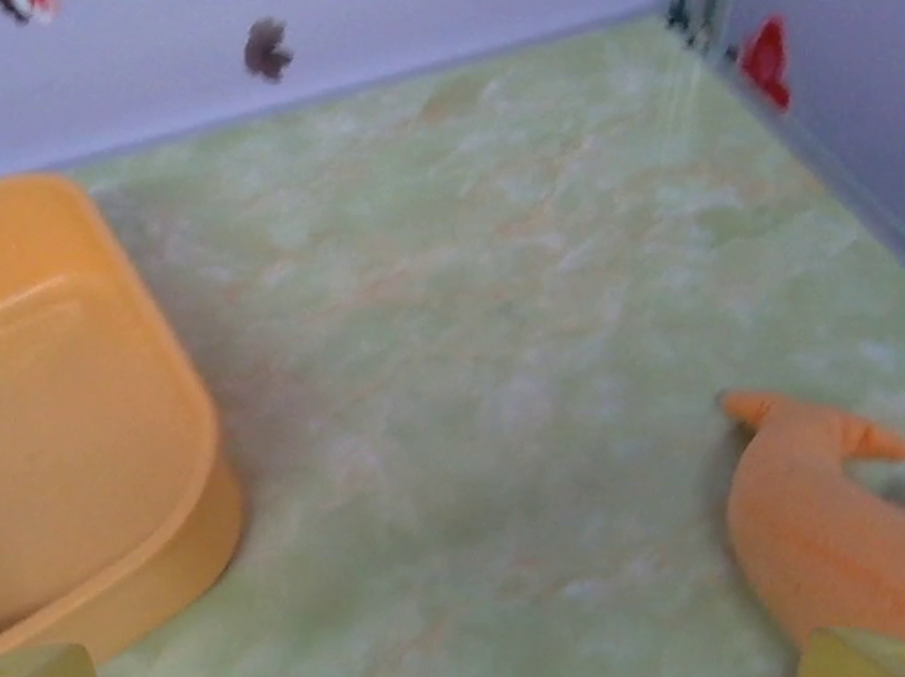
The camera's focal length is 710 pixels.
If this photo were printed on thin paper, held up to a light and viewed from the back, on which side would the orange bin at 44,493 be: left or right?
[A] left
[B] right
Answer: [B]
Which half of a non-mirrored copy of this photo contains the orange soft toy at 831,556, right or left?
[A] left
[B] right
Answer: [B]
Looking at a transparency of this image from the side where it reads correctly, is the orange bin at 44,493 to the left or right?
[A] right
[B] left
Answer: [B]
